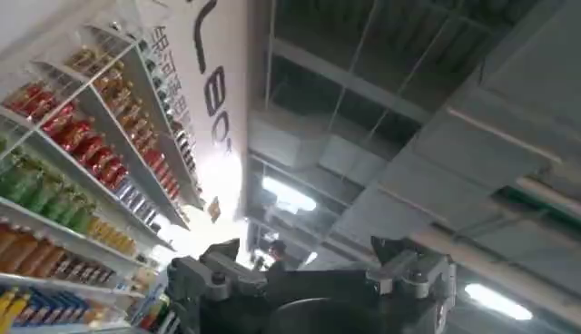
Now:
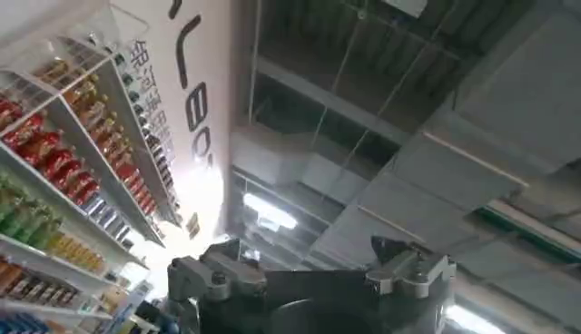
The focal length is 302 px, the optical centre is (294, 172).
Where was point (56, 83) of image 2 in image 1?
[86, 72]
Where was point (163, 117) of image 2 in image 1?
[184, 102]
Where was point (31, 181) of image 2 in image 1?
[68, 168]
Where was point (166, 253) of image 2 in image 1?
[191, 236]
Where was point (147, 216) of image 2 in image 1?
[172, 200]
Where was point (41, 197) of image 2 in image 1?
[77, 183]
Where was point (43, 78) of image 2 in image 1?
[73, 67]
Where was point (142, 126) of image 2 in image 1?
[166, 112]
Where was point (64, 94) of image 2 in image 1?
[93, 82]
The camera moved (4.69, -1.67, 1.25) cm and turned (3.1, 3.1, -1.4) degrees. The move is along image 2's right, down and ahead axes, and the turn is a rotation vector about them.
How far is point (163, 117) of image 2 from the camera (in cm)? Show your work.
In image 1: (184, 102)
Lens distortion: small
With the camera's turn undone = (184, 102) rotated by (-3.1, -3.1, 1.4) degrees = (168, 115)
Shift in x = 168 - 163 = 5 px, too small to triangulate
Depth by eye ≈ 313.6 cm
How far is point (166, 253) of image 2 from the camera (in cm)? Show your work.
In image 1: (191, 236)
Lens distortion: small
With the camera's turn undone = (191, 236) rotated by (-3.1, -3.1, 1.4) degrees = (169, 252)
Shift in x = 169 - 166 = 3 px, too small to triangulate
Depth by eye ≈ 516.2 cm
